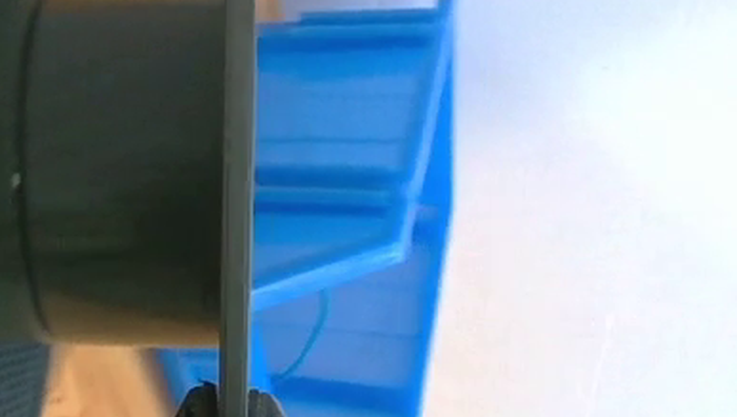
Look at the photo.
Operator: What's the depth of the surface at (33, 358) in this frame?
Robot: The depth is 19.6cm.
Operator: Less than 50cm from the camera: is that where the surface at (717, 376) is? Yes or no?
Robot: no
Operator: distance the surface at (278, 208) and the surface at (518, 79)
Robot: Roughly 26.6cm in a straight line.
